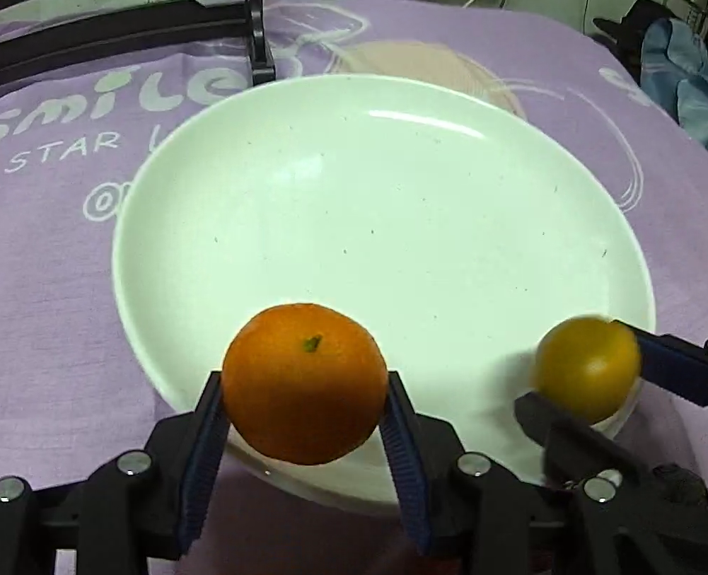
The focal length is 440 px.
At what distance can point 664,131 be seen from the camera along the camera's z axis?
1.078 ft

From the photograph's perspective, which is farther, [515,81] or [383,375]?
[515,81]

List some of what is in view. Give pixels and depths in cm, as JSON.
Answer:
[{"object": "white plate", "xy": [373, 217], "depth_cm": 22.2}, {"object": "orange tangerine", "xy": [303, 374], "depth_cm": 9.9}, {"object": "black framed screen", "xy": [76, 20], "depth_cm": 24.8}, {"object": "citrus", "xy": [589, 366], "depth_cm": 12.2}]

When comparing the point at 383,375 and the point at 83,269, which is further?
the point at 83,269

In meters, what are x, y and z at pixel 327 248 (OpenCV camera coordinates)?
(-0.012, -0.019, 0.206)

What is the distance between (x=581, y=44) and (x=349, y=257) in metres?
0.455

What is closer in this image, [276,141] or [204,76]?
[276,141]

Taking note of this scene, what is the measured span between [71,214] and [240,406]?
0.174 m

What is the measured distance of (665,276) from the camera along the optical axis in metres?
0.223

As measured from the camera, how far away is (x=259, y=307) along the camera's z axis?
7.15 inches

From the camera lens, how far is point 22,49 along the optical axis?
24.4 centimetres

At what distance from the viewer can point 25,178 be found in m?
0.209

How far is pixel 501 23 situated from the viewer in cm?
40.6

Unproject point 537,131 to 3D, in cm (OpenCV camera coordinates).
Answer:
(11.9, -9.6, 24.7)

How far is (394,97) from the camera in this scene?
26.4cm

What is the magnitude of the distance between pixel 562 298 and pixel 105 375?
21.5 cm

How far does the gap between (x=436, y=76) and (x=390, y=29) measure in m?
0.097

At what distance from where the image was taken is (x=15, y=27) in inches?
13.08
